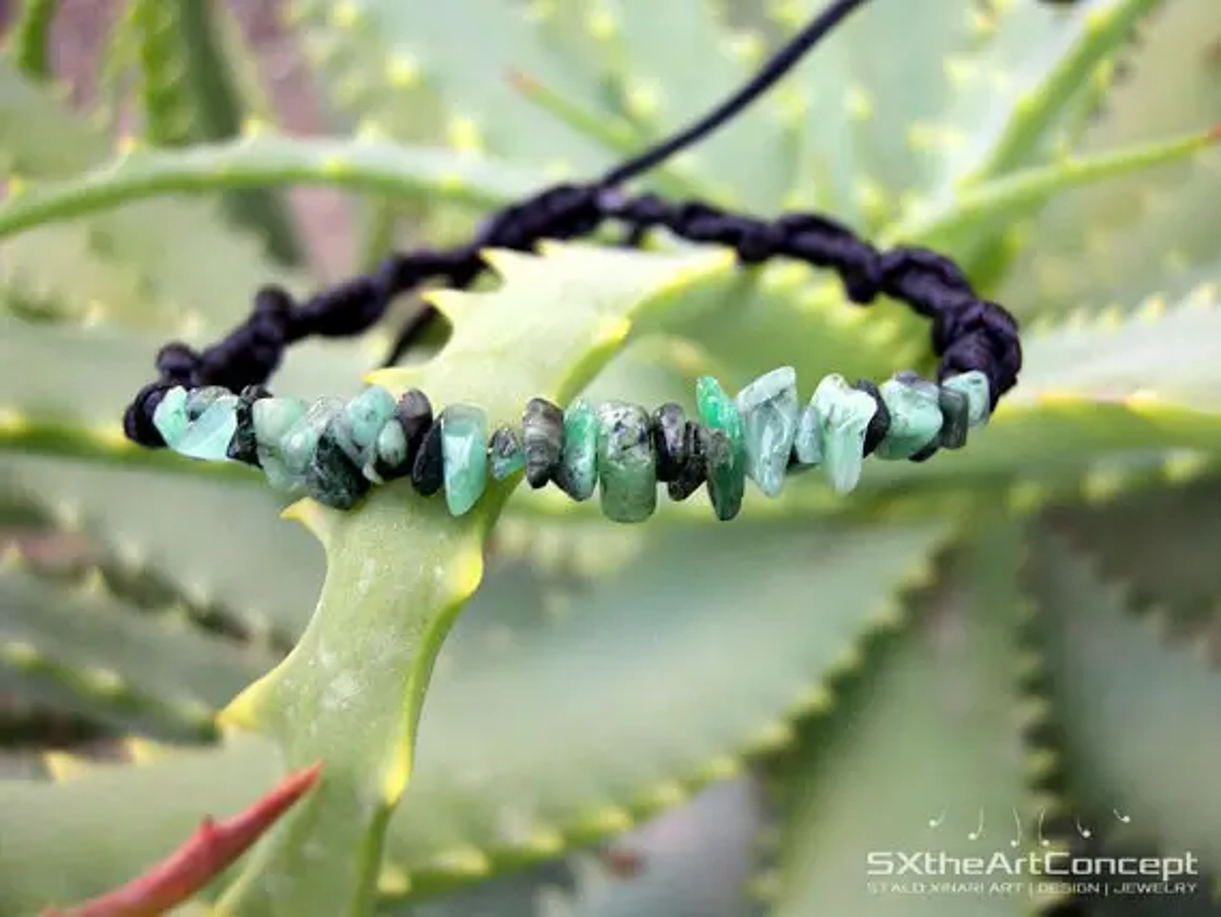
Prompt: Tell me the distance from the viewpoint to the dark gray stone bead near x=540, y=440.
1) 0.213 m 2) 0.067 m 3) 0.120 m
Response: 3) 0.120 m

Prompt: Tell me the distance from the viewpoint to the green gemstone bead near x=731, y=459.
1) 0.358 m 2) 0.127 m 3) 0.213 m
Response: 2) 0.127 m

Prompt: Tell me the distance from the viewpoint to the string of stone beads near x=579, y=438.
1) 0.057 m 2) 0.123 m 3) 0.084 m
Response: 2) 0.123 m

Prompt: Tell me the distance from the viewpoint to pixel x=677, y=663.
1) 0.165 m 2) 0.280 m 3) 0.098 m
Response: 1) 0.165 m

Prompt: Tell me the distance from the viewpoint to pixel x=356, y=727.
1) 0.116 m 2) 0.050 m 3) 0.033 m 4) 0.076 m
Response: 1) 0.116 m

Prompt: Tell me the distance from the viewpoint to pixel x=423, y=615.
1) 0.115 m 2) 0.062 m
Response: 1) 0.115 m

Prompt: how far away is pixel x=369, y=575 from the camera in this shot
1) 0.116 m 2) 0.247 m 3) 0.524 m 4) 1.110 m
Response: 1) 0.116 m

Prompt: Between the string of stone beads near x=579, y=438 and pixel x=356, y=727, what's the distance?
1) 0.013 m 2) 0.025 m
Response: 2) 0.025 m

